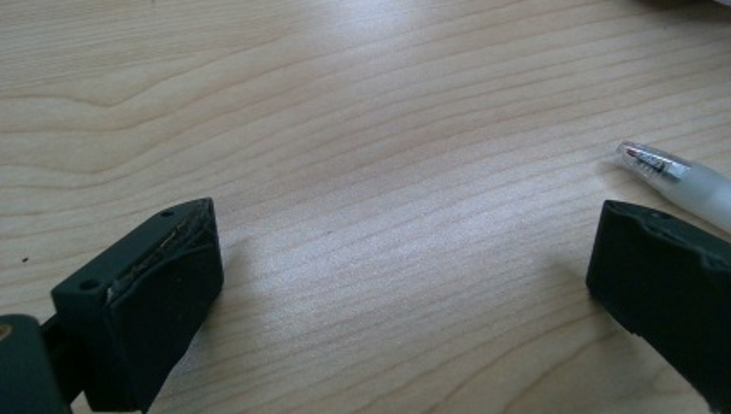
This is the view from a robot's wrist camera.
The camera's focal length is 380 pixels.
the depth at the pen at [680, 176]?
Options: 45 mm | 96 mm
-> 96 mm
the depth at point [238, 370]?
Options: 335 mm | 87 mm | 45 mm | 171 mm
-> 87 mm
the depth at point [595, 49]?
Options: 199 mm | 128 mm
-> 128 mm
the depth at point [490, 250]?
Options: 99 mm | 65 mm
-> 99 mm
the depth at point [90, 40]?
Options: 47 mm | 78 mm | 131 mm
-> 131 mm
